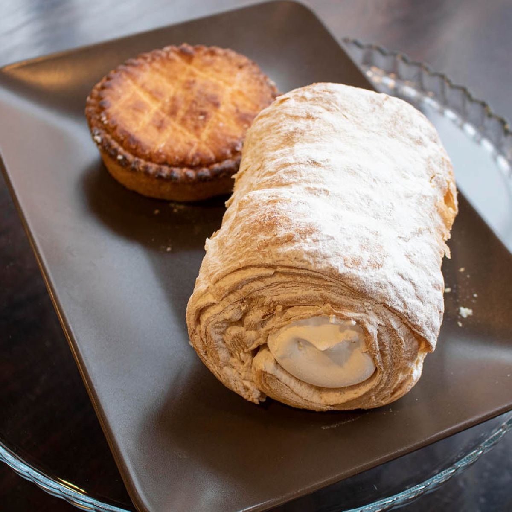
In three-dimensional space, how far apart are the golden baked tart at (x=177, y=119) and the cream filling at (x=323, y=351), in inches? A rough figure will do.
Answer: About 6in, straight-line.
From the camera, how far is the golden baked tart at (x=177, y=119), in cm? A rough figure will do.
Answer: About 46cm from the camera.
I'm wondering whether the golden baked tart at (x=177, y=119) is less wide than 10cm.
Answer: yes
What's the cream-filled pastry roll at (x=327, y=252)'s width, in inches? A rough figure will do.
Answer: About 3in across.
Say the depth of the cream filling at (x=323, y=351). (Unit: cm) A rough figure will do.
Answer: It's 35cm away.
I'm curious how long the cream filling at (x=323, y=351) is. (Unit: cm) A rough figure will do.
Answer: Roughly 4cm at its longest.
